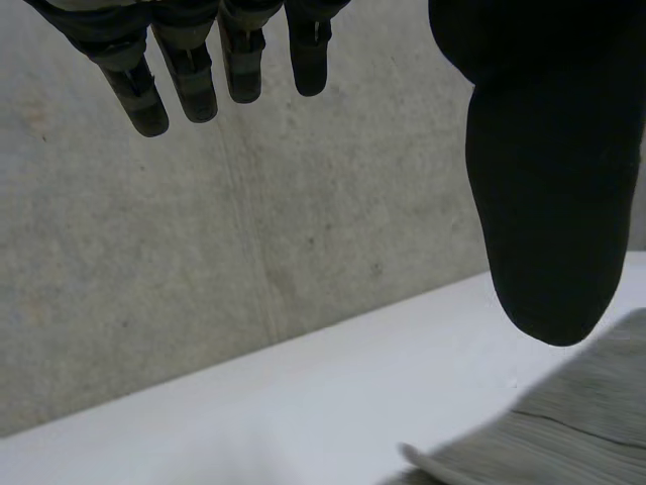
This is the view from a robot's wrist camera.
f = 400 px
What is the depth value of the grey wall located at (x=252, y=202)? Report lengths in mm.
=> 639
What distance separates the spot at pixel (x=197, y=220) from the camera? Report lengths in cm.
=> 60.5
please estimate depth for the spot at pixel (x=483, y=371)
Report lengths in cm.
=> 41.5
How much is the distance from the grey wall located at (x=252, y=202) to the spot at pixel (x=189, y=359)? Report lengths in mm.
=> 261
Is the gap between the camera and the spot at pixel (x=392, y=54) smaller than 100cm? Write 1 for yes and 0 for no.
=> 1
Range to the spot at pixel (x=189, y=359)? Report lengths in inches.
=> 23.6
